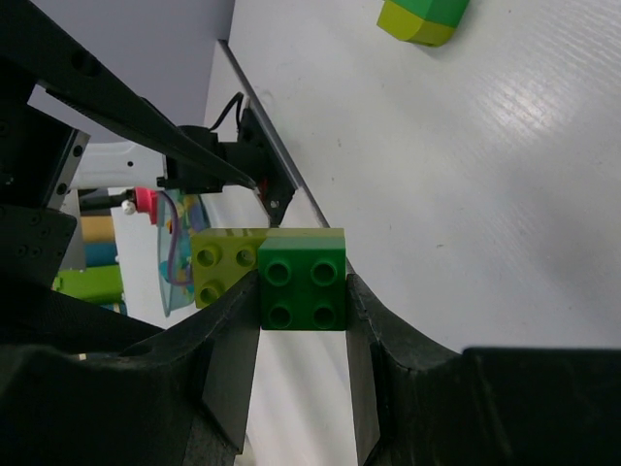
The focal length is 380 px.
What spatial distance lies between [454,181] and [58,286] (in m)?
2.623

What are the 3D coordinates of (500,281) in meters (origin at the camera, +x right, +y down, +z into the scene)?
(0.121, 0.033, 0.253)

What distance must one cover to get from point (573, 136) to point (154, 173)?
16.83 inches

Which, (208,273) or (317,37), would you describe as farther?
(317,37)

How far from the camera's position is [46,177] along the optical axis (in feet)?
0.558

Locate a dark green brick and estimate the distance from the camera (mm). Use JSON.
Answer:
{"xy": [303, 281], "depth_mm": 135}

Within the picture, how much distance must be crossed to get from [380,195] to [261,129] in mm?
264

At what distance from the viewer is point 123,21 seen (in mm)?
621

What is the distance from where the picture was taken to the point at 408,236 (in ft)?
1.070

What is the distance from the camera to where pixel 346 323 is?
5.25 inches

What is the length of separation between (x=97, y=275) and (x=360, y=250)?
8.220ft

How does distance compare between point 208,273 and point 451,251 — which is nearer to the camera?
point 208,273

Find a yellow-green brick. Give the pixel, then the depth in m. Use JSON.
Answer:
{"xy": [221, 267], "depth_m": 0.157}

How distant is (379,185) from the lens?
352mm

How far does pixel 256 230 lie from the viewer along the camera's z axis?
0.539ft

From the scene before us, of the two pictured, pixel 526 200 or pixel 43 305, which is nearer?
pixel 43 305

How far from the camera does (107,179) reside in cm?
44.6

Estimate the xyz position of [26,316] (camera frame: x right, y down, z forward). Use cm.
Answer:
(-11.6, 3.4, 15.0)

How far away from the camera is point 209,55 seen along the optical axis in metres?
0.718
